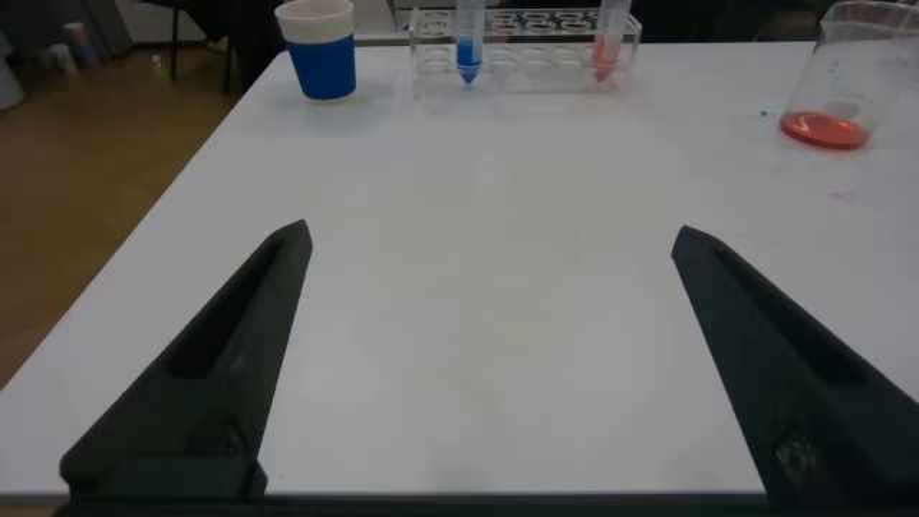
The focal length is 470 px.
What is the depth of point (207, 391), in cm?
7.7
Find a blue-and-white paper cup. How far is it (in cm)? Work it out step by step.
Pixel: (330, 66)
Endpoints: (289, 51), (354, 48)
Apparent size = √((354 - 289)² + (51 - 48)²) = 65 px
True size ≈ 6.4 cm
Depth = focal length × true size / apparent size = 470 × 6.4 / 65 = 46.3 cm
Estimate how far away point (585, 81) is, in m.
0.513
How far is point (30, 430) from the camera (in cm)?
23.6
